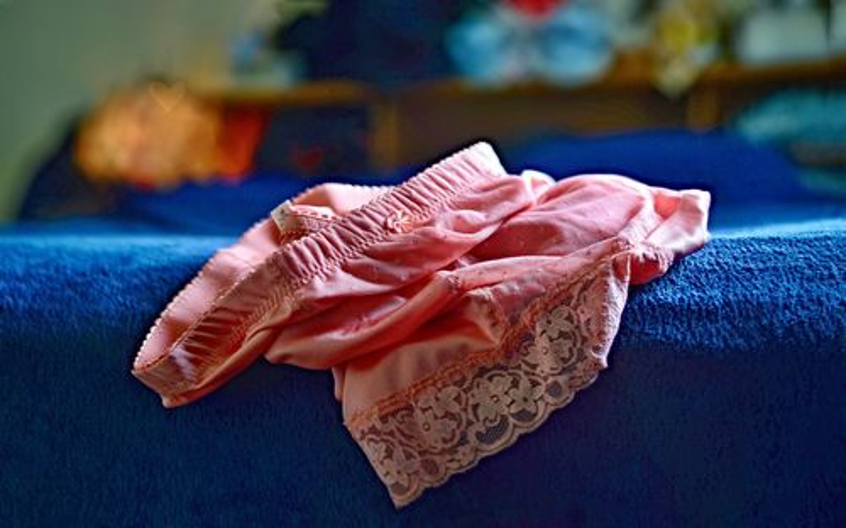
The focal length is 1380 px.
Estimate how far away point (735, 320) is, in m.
0.741
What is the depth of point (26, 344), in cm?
84.7
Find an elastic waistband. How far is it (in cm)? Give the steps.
Pixel: (281, 275)
Edges: (136, 376), (488, 146)
Size in the image = sqrt((488 - 136)**2 + (376 - 146)**2) = 420 px
True size ~ 24.0 cm
Depth = focal length * true size / size in the image = 1380 * 24.0 / 420 = 78.9 cm
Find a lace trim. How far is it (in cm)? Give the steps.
Pixel: (493, 388)
Edges: (378, 473), (625, 297)
Size in the image = sqrt((625 - 378)**2 + (473 - 297)**2) = 303 px
True size ~ 16.2 cm
Depth = focal length * true size / size in the image = 1380 * 16.2 / 303 = 73.8 cm
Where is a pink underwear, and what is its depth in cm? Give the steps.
Pixel: (428, 302)
Edges: (134, 368), (703, 241)
Size in the image = sqrt((703 - 134)**2 + (368 - 241)**2) = 583 px
True size ~ 32.3 cm
Depth = focal length * true size / size in the image = 1380 * 32.3 / 583 = 76.5 cm
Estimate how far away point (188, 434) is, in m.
0.803
